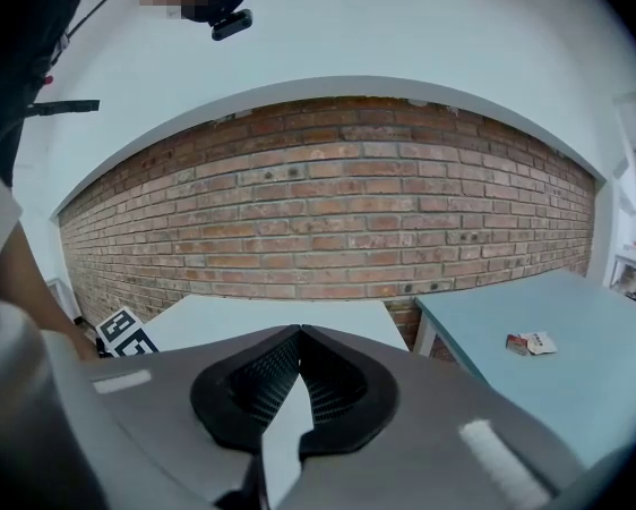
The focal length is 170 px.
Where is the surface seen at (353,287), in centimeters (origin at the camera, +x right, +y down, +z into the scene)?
(12.0, 10.9, 56.7)

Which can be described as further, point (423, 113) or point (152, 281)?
point (152, 281)

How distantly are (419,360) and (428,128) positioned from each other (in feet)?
2.168

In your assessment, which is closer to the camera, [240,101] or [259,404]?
[259,404]

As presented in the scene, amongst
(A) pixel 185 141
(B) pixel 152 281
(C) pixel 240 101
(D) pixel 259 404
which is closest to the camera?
(D) pixel 259 404

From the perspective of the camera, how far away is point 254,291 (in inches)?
23.34

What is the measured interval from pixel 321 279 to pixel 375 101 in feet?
1.992

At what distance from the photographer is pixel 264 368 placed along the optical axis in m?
0.074

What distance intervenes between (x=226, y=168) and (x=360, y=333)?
649 millimetres

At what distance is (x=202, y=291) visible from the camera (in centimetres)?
60.9

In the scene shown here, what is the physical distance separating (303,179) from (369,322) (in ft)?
1.517

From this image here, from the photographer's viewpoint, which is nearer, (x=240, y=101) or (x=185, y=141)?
(x=240, y=101)

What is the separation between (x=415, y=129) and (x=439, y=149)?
0.101m

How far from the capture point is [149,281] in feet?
2.043

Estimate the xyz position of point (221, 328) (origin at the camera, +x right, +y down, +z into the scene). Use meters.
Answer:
(-0.279, 0.217, 0.434)

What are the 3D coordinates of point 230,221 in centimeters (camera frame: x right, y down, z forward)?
(-30.0, -11.3, 53.3)

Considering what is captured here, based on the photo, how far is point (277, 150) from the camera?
0.470 m

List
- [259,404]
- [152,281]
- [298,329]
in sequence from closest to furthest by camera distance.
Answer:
[259,404] → [298,329] → [152,281]

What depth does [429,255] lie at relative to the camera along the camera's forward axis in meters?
0.528

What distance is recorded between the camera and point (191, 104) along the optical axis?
0.312 meters

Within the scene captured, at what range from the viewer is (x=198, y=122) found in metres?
0.393

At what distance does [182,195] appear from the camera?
515 mm

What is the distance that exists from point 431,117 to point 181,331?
103.6 centimetres
